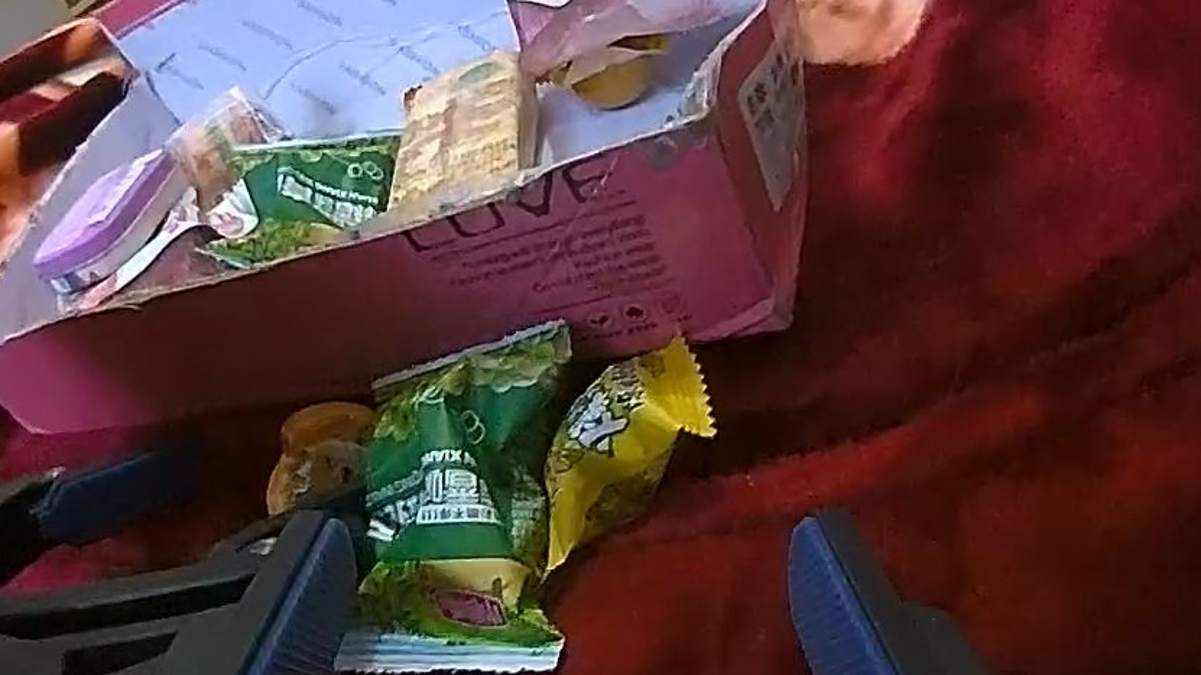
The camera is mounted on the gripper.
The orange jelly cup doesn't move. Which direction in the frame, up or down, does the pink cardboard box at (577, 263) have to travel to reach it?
down
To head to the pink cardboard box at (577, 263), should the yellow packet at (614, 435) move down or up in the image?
up
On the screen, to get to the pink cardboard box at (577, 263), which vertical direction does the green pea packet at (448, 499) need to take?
up
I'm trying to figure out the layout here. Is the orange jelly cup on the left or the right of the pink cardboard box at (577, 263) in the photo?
left
